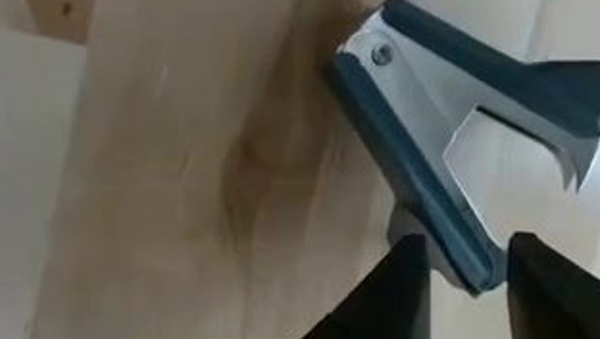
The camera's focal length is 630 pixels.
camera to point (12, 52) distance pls 10.3 centimetres
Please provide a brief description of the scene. A metal staple remover with dark blue grips is seen on the right side of the view, with its pointed jaws open. Behind it is a pale wooden surface with a darker brown patch in the grain. The black fingers of a gripper are visible at the bottom edge.
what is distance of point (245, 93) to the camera 11.8 centimetres
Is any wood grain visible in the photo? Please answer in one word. Yes
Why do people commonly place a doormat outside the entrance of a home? A doormat allows people to wipe dirt and moisture from their shoes before they enter.
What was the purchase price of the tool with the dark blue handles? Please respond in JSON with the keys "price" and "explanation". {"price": null, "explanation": "The purchase price cannot be determined from the photo."}
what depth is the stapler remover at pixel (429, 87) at 11.4 centimetres
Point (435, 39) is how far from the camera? 11.3 centimetres
